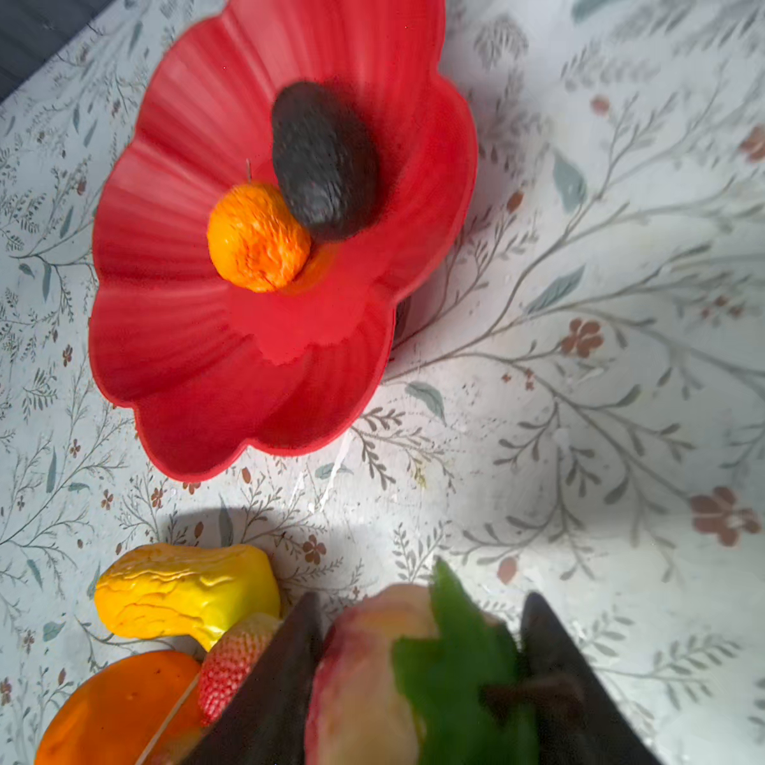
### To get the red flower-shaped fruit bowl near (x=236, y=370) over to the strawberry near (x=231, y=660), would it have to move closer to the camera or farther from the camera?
Closer.

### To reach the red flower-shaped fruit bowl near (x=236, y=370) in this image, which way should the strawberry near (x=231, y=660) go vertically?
Up.

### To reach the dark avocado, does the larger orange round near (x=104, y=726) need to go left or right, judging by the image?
Right.

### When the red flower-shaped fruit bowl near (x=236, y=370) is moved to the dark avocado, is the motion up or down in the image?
Up.

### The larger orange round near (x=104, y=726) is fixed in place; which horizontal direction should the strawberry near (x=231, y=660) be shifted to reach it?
Left.

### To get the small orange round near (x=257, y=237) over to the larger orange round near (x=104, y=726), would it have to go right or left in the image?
Left.

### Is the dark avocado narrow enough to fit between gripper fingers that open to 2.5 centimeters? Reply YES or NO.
NO.

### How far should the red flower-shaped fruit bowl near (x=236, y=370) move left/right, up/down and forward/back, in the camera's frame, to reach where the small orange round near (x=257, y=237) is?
2.5 centimeters right, then 6.3 centimeters up, then 3.3 centimeters back.

